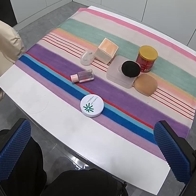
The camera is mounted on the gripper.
[request] Quick one: is the black puff at column 130, row 69 under 7 centimeters wide?
[reply] yep
[request] please estimate depth for the striped cloth at column 169, row 68
[reply] It's 43.6 centimeters away.
[request] please estimate depth for the yellow lid at column 146, row 59
[reply] Maybe 37.8 centimeters.
[request] distance from camera to the tan sponge at column 146, row 84?
[reply] It's 38.0 centimeters away.
